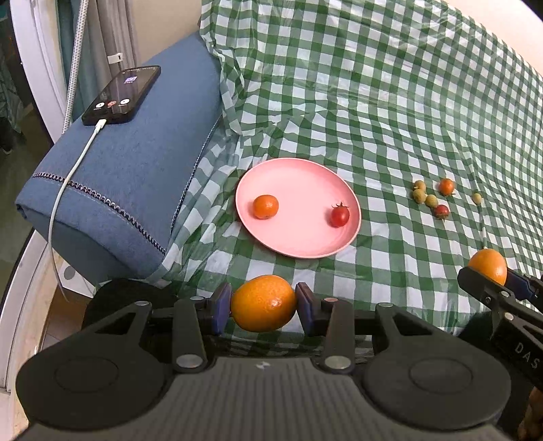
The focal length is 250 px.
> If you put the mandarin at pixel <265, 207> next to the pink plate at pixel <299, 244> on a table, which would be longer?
the pink plate
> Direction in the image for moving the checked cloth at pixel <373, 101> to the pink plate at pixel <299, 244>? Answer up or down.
down
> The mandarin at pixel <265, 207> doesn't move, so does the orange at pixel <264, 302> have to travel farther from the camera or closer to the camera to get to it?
farther
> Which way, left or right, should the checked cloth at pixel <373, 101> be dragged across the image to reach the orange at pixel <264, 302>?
left
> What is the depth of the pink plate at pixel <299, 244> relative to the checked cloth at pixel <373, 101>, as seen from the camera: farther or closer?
closer
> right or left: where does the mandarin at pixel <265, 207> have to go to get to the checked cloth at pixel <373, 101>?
right
